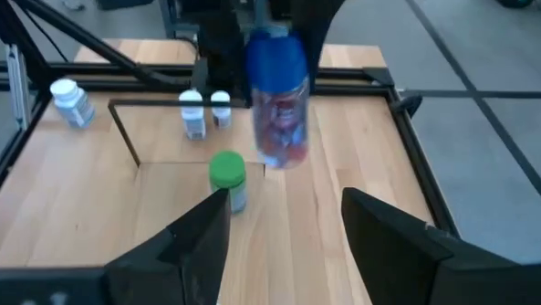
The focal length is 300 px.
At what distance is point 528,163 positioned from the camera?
5.396 ft

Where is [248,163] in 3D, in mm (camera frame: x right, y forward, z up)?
(-40, 536, -19)

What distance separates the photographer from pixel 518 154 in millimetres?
1676

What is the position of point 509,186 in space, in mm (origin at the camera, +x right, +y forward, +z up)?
(1239, 1544, -178)

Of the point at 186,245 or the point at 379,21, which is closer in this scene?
the point at 186,245

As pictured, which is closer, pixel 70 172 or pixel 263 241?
pixel 263 241

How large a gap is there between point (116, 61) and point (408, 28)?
247.1cm

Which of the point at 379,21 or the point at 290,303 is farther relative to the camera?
the point at 379,21

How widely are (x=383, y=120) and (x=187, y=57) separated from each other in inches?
18.47

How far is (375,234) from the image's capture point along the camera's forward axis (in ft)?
0.28

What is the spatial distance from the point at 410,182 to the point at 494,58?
7.746ft

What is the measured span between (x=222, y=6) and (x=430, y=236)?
15.1 cm

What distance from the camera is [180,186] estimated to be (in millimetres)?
450

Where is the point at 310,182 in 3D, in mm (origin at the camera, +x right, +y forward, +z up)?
(70, 521, -52)

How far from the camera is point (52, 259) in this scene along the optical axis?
0.41 m

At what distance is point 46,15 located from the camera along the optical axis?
486 millimetres

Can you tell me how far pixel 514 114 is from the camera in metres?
1.88

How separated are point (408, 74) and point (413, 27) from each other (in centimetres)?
65.0

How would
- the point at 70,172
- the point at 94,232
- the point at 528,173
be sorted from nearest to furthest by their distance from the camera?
the point at 94,232 < the point at 70,172 < the point at 528,173

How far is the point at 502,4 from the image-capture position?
9.110ft

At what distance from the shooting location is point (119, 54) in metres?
0.56

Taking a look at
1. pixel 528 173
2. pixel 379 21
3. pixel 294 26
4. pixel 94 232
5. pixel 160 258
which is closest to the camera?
pixel 160 258

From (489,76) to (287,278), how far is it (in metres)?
2.38
